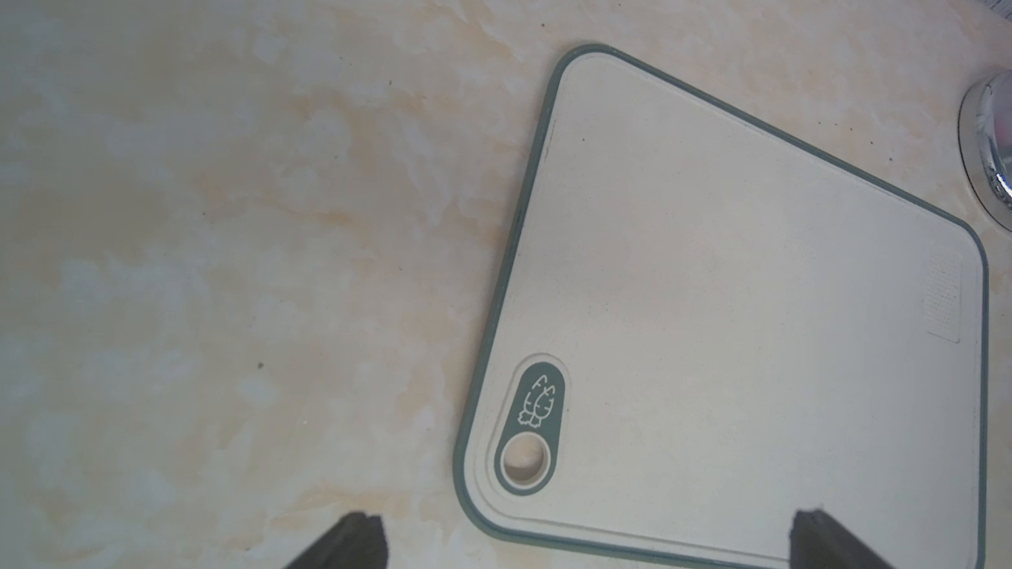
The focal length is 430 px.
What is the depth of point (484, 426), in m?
0.228
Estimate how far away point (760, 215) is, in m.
0.307
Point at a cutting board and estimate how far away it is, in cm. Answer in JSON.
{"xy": [732, 366], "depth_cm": 28.2}
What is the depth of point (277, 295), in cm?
20.9
